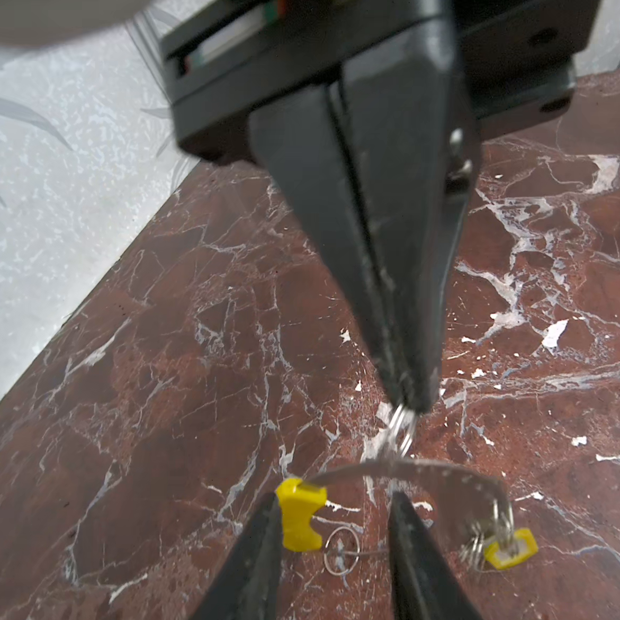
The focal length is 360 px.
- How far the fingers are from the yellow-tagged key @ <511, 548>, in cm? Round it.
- It's 15 centimeters.
